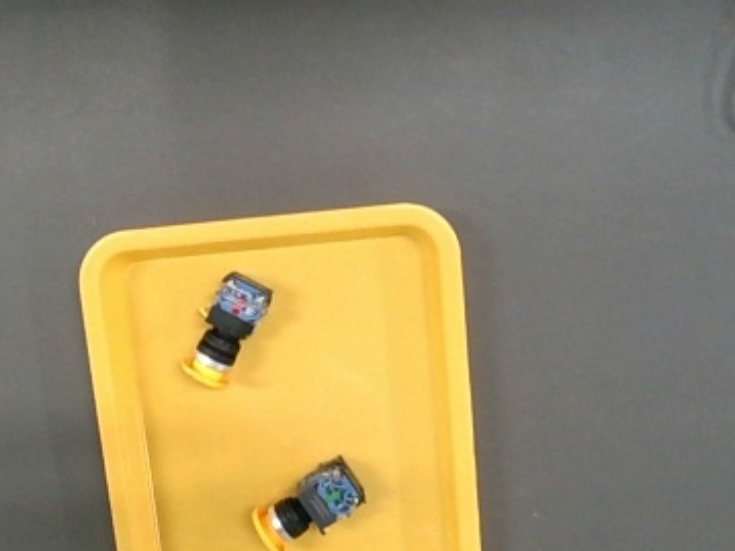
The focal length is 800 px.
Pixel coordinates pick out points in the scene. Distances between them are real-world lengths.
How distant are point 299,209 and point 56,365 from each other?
0.220 m

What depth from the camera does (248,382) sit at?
22.82 inches

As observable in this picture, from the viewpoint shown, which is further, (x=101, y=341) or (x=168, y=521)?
(x=168, y=521)

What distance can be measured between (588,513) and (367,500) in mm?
163

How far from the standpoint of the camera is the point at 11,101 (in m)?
0.554

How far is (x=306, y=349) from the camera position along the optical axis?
0.578m

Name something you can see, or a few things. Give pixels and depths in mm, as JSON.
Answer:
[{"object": "yellow tray", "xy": [127, 494], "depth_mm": 561}]

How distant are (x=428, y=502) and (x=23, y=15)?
462 mm

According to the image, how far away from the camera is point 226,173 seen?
56.4 centimetres

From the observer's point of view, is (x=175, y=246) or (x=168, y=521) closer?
(x=175, y=246)

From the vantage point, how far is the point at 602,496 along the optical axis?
0.598m

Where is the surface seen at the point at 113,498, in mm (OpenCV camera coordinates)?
(-187, 164, 559)

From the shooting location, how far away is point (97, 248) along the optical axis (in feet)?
1.758

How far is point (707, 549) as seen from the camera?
0.604m

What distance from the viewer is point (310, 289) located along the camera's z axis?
0.573m

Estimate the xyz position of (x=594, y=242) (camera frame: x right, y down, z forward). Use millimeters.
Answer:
(157, -22, 576)

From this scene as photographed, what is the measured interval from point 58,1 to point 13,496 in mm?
376
